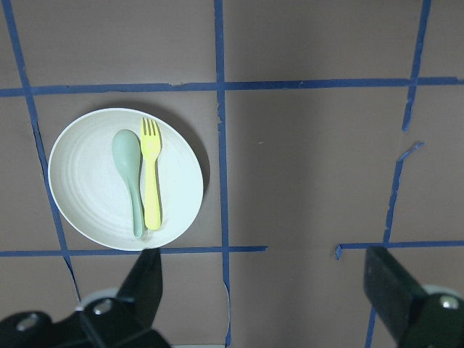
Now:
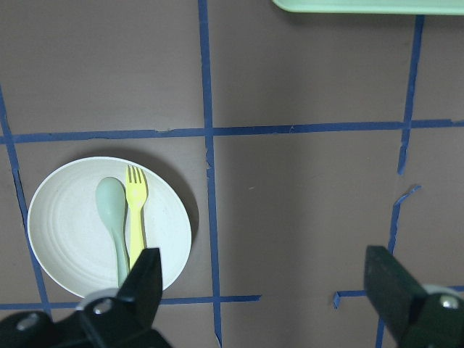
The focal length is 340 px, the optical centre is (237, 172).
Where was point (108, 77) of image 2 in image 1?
[123, 30]
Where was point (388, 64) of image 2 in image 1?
[398, 20]
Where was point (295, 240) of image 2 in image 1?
[301, 193]
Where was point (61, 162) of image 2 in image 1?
[79, 114]
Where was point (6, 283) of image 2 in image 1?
[27, 231]
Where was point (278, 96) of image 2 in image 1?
[288, 51]
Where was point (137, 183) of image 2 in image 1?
[151, 135]
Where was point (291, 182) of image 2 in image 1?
[299, 137]
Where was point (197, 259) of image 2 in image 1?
[208, 211]
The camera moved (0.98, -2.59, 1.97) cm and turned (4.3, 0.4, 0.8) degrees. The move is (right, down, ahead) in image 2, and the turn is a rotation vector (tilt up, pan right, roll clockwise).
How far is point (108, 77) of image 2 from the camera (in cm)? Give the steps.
In image 1: (123, 30)
Lens distortion: small
Corrected for the turn = (123, 30) rotated by (-4.3, -0.4, -0.8) degrees = (122, 60)
Disparity in y = 60 − 77 = -17 px
Pixels from centre = 60 − 172 = -112 px
Depth = (focal length × move down − pixels from centre × move ahead) ÷ disparity = (340 × (-2.59) − (-112) × 1.97) ÷ (-17) = (-880.6 − (-220.64)) ÷ (-17) = -659.96 ÷ (-17) = 38.8 cm
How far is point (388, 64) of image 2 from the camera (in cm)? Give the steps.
In image 1: (398, 20)
Lens distortion: small
Corrected for the turn = (398, 20) rotated by (-4.3, -0.4, -0.8) degrees = (388, 48)
Disparity in y = 48 − 64 = -16 px
Pixels from centre = 48 − 172 = -124 px
Depth = (focal length × move down − pixels from centre × move ahead) ÷ disparity = (340 × (-2.59) − (-124) × 1.97) ÷ (-16) = (-880.6 − (-244.28)) ÷ (-16) = -636.32 ÷ (-16) = 39.8 cm
